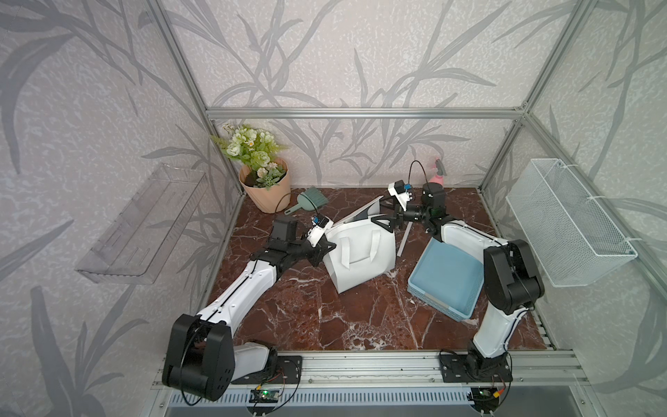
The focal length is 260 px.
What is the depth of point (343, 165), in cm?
118.8
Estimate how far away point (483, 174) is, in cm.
122.5
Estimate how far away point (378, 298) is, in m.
0.893
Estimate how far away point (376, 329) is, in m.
0.830
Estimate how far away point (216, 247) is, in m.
1.077
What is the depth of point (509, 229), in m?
1.099
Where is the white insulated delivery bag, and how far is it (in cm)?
(363, 250), 84.7 cm
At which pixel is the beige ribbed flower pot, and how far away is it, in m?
(270, 199), 1.053 m
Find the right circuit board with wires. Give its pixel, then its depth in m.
(488, 397), 0.726 m
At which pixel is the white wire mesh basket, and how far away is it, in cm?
(567, 229), 64.8 cm
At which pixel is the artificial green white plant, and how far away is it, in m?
(264, 172), 1.012 m
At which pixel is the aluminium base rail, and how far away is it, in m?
(428, 380), 0.746 m
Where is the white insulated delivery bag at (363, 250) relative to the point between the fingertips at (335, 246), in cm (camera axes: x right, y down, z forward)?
9.2, 1.5, 2.5
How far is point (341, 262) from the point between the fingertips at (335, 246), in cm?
5.3
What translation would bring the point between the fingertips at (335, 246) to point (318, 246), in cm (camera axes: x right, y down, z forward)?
-4.4, -1.4, -8.5
